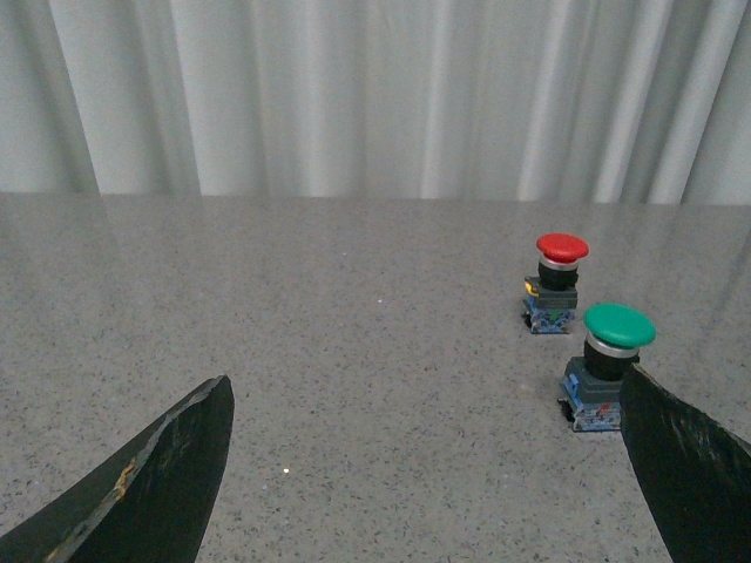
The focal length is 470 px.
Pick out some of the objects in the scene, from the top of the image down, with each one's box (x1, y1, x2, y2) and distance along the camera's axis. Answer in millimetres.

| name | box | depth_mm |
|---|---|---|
| red push button | [536, 232, 589, 264] | 360 |
| green push button | [583, 304, 656, 348] | 270 |

